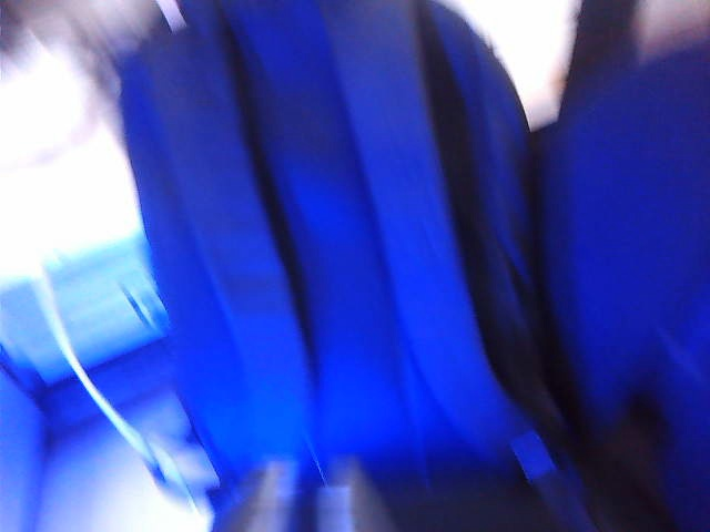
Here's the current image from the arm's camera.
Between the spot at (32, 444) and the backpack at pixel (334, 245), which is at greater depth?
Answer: The spot at (32, 444).
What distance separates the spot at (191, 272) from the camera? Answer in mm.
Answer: 387 mm.
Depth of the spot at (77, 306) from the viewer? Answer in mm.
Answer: 1272 mm.
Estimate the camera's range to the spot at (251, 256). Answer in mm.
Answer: 381 mm.
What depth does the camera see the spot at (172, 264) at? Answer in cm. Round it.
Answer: 39 cm.
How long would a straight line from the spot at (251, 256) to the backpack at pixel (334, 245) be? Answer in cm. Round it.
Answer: 6 cm.
